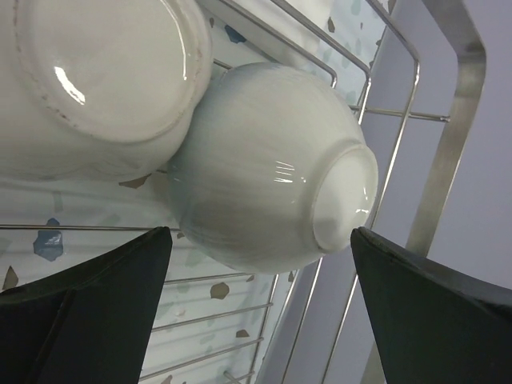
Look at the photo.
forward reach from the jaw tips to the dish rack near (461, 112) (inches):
2.8
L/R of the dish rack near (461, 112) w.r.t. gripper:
right
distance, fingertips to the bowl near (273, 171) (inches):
1.5
